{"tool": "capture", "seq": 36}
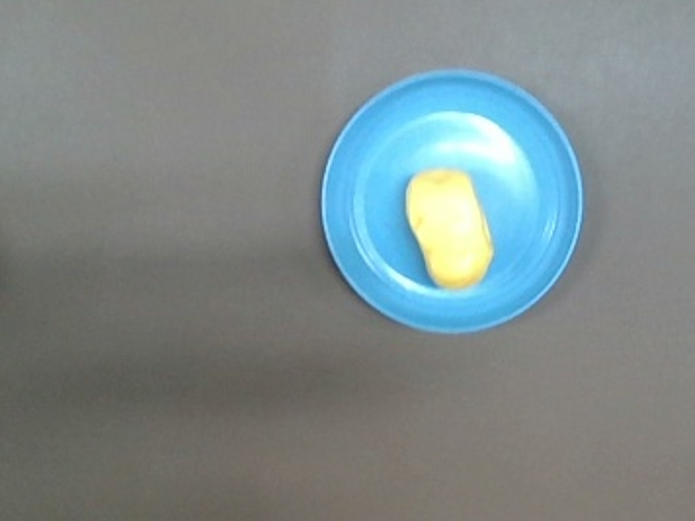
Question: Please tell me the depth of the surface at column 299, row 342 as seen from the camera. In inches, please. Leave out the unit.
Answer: 24.5

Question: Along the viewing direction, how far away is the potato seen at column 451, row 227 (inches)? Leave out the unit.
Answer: 21.3

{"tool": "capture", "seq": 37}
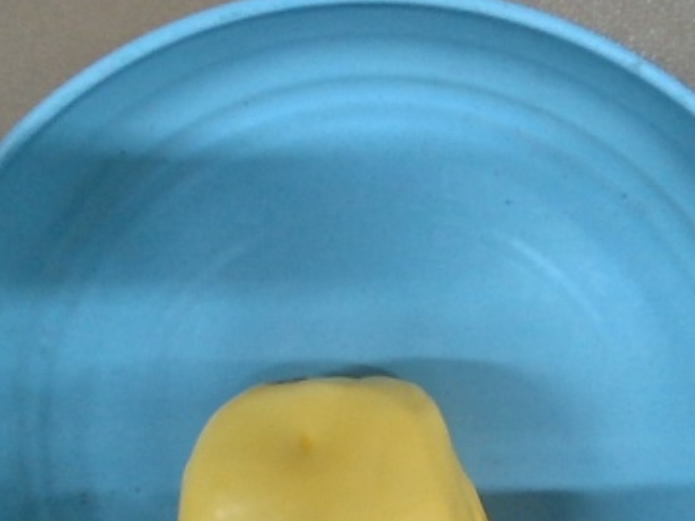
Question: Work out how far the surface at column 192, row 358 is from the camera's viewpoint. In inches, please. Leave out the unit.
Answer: 6.5

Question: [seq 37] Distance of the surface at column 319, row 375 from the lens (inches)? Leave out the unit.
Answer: 6.4

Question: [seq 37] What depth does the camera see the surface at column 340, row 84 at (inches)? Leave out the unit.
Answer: 5.9

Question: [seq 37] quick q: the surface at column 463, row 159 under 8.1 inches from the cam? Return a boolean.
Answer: True

